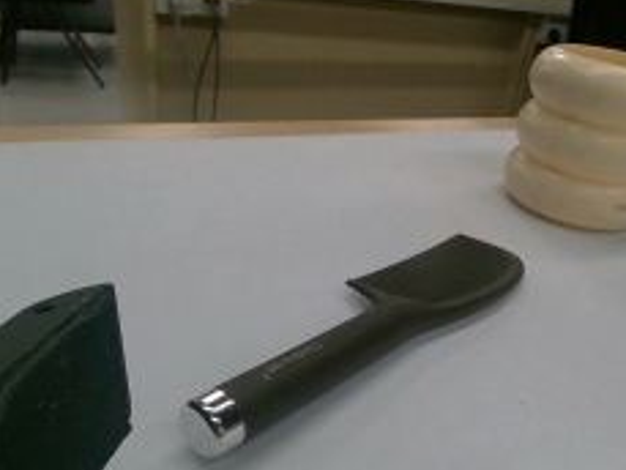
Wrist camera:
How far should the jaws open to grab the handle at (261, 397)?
0.7 inches.
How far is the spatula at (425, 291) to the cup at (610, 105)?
6.6 inches.
